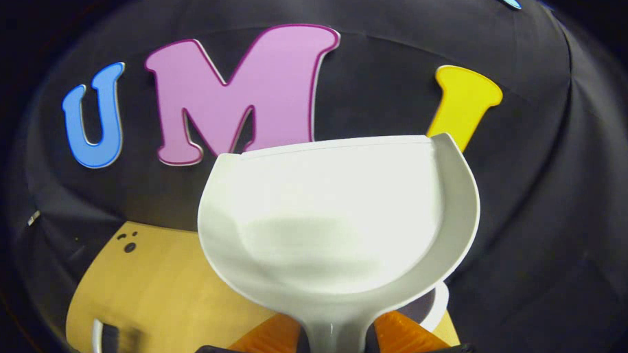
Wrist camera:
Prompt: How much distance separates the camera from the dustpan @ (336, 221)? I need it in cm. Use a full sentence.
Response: The dustpan @ (336, 221) has a depth from the camera of 16.1 centimetres.

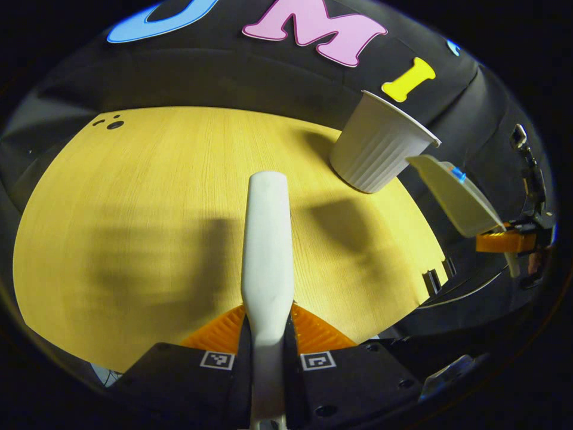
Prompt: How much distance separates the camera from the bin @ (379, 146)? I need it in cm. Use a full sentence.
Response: The bin @ (379, 146) has a depth from the camera of 33.0 centimetres.

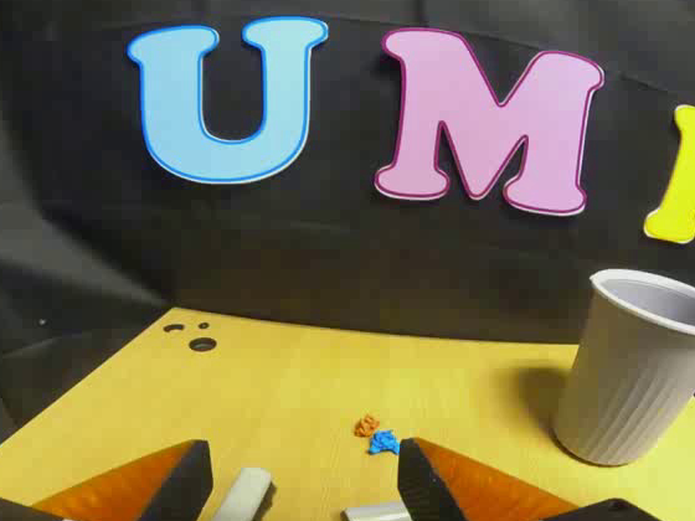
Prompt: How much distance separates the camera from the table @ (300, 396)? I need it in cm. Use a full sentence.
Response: The table @ (300, 396) has a depth from the camera of 57.4 centimetres.

